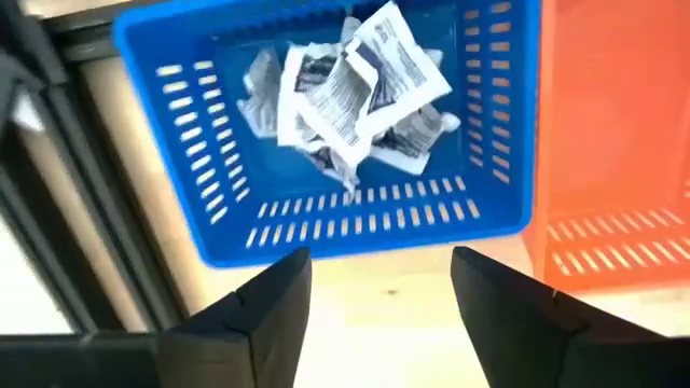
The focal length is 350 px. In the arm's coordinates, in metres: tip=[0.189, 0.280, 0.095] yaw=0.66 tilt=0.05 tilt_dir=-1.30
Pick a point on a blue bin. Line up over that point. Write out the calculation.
Blue bin: at (216, 233)
Spot straight below the gripper: (370, 167)
Gap right in the image ≈ -0.075 m
Gap up in the image ≈ -0.019 m
Image right, in the arm's axes = (cos(yaw), sin(yaw)) = (cos(0.66), sin(0.66)) = (0.790, 0.613)
Image up, in the arm's axes = (-sin(yaw), cos(yaw)) = (-0.613, 0.790)
Move = gap right * image right + gap up * image up = -0.075 * (0.790, 0.613) + (-0.019) * (-0.613, 0.790) = (-0.048, -0.061) m
Target = tip + move = (0.189, 0.280) + (-0.048, -0.061) = (0.141, 0.219) m
Distance to move = sqrt((-0.048)^2 + (-0.061)^2) = 0.078 m
Already lined up (within 0.02 m)? 0.078 >= 0.02, so no
